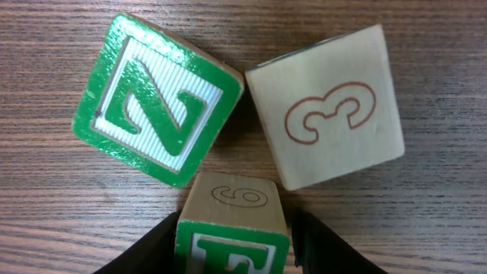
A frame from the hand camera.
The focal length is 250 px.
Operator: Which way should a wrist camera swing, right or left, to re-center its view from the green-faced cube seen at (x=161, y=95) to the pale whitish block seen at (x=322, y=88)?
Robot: right
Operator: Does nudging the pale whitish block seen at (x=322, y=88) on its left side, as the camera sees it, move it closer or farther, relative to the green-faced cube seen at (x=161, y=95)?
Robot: farther
